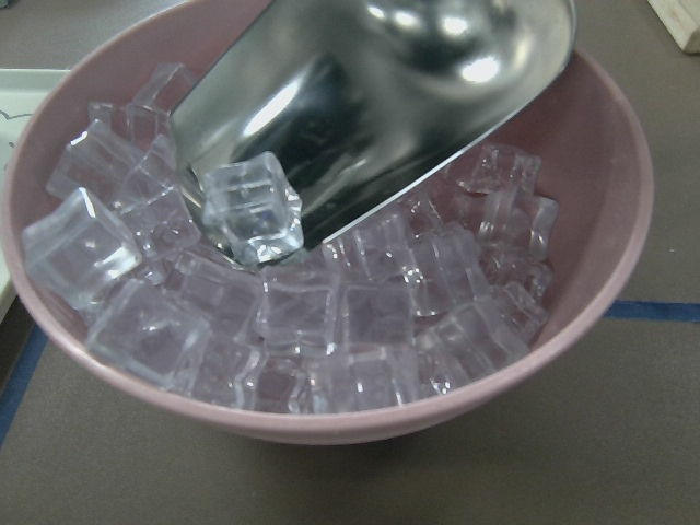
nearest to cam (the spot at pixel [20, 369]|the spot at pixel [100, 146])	the spot at pixel [100, 146]
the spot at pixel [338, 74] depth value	0.191 m
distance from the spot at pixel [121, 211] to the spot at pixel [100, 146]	0.029 m
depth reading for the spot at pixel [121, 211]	0.167 m
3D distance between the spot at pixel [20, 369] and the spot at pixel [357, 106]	0.185 m
